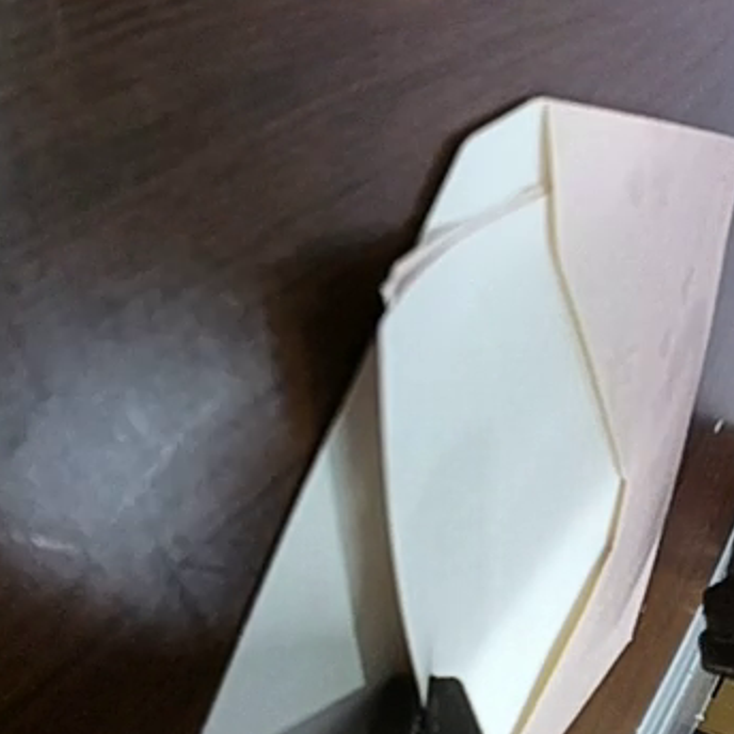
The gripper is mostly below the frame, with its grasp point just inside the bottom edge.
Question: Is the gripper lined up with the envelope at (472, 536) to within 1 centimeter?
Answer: No.

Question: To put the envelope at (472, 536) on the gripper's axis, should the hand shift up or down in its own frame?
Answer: Up.

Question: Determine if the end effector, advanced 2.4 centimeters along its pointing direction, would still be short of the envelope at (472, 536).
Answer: No.

